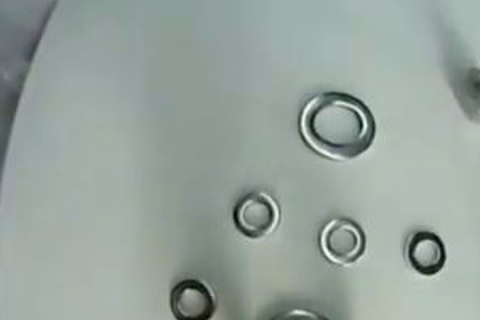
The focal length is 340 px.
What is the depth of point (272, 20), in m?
0.181
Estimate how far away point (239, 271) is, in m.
0.136
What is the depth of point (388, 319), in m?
0.129
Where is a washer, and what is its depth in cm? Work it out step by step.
Pixel: (338, 152)
Edge pixels: (300, 125), (375, 125)
Size in the image = 375 - 300 = 75 px
Real size: about 3.6 cm
Depth = focal length * real size / size in the image = 340 * 3.6 / 75 = 16.3 cm
